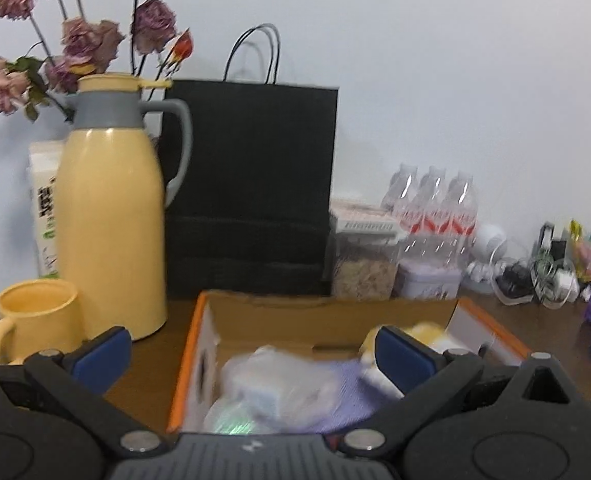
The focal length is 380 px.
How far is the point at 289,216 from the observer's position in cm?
56.0

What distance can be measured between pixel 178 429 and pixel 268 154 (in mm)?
408

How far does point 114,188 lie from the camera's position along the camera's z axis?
377mm

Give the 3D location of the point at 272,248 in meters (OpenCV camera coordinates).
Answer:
(-0.034, 0.013, 0.569)

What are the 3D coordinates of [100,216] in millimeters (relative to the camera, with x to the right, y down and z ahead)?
(-209, -25, 375)

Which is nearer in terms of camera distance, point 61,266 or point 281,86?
point 61,266

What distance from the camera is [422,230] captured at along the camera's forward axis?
670 millimetres

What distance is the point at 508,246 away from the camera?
719mm

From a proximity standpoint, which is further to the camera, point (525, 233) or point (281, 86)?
point (525, 233)

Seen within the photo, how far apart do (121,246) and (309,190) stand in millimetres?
277

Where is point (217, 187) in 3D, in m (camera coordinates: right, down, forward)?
(-0.112, -0.077, 0.544)

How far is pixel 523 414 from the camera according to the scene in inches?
2.45

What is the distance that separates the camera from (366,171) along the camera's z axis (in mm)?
681

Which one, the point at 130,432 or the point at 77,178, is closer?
the point at 130,432

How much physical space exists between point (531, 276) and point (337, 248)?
0.463m

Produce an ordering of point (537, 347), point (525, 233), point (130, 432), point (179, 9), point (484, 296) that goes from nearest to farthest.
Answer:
1. point (130, 432)
2. point (537, 347)
3. point (179, 9)
4. point (484, 296)
5. point (525, 233)

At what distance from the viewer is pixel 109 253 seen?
0.388 m

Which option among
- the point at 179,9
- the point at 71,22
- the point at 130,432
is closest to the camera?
the point at 130,432

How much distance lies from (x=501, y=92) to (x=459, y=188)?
237 mm

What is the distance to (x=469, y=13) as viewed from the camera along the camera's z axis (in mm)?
623

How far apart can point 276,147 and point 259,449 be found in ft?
1.668

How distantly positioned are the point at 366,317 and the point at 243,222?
22.6 cm

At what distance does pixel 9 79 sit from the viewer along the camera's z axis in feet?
1.136
